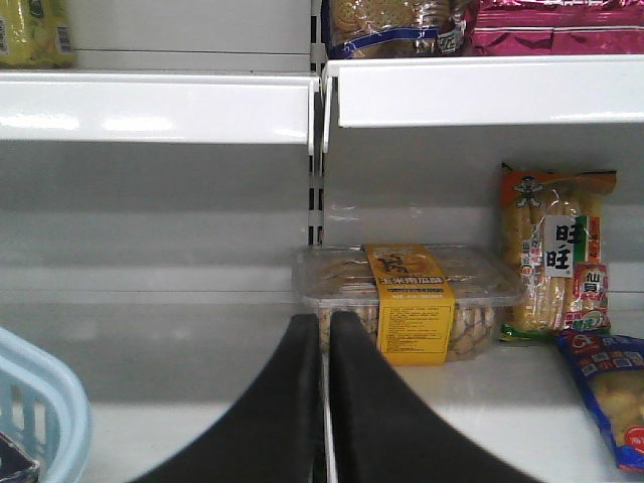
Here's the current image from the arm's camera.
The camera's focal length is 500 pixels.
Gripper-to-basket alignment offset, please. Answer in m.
0.139 m to the left, 0.119 m down
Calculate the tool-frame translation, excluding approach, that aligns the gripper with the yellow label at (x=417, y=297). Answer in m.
0.095 m to the right, 0.172 m down
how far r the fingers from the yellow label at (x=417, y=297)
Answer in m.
0.381 m
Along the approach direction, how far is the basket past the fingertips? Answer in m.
0.111 m
